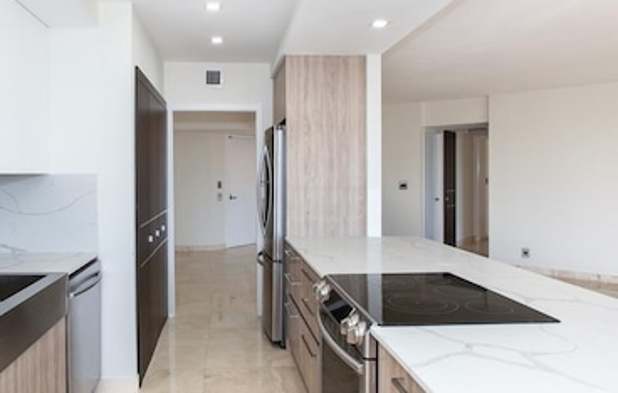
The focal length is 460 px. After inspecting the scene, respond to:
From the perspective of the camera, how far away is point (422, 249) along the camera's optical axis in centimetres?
297

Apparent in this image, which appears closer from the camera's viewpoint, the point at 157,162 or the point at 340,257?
the point at 340,257

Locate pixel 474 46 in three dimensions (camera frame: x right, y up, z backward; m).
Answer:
(1.46, 1.37, -4.44)

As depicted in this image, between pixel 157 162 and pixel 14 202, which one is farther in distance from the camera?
pixel 157 162

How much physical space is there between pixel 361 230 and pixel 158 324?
71.5 inches

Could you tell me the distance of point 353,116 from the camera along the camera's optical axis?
145 inches

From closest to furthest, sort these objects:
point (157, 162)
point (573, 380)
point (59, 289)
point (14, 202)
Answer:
point (573, 380)
point (59, 289)
point (14, 202)
point (157, 162)

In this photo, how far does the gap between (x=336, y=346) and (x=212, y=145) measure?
694cm

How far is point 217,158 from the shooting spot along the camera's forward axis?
27.3 feet

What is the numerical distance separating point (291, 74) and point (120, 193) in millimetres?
1605

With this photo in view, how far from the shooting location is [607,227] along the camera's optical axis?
6295 mm

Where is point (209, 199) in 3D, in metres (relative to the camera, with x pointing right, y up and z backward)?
(-1.89, -0.05, -8.33)

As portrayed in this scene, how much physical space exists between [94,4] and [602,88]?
6.04m

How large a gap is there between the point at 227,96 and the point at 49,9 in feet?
7.01

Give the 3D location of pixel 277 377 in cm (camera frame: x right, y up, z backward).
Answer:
(-23, -124, -314)

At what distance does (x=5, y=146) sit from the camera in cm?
203

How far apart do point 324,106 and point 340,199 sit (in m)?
0.73

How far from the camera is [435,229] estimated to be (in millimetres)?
8139

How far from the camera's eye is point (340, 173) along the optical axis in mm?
3684

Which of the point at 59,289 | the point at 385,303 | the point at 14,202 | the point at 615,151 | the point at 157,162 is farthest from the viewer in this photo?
the point at 615,151

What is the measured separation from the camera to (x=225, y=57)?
13.8ft

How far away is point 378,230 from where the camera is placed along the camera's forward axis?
3.70 metres

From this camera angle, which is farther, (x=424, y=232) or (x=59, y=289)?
(x=424, y=232)
